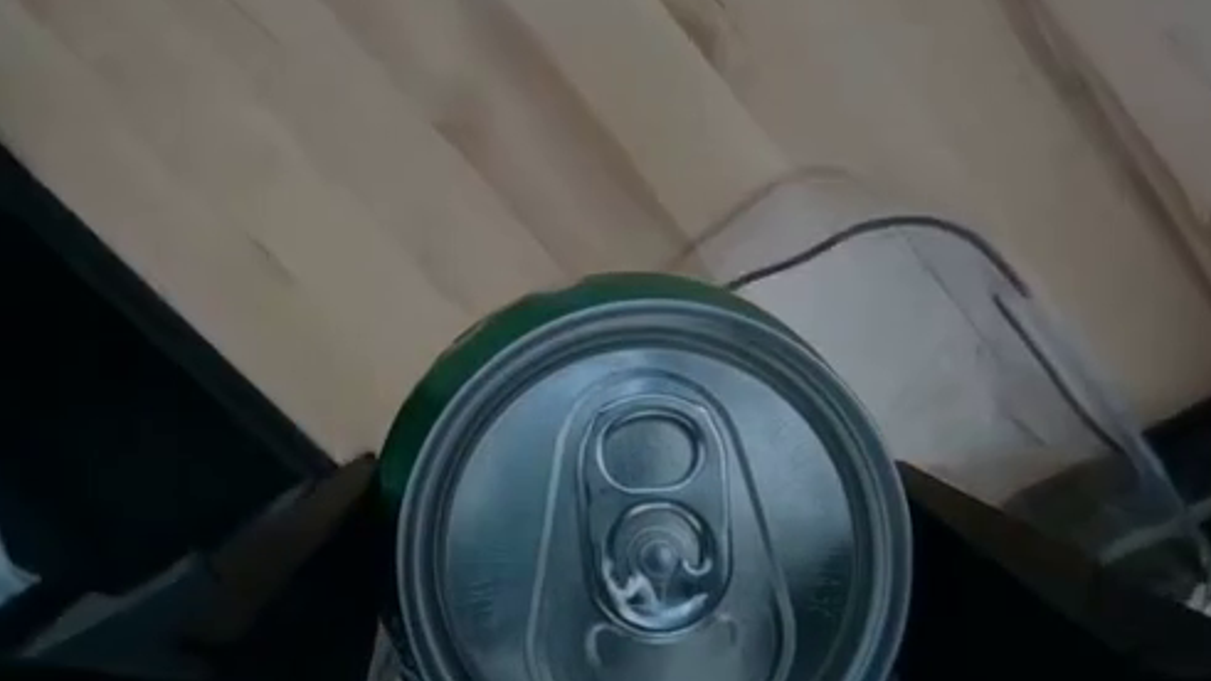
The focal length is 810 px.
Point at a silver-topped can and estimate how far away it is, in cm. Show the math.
Location: (640, 482)
Edge pixels: (398, 532), (908, 532)
Size in pixels = 908 - 398 = 510 px
True size ≈ 5.6 cm
Depth = focal length × true size / size in pixels = 810 × 5.6 / 510 = 8.9 cm
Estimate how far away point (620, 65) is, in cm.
29.1
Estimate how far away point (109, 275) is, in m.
0.364
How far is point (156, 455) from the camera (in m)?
0.403
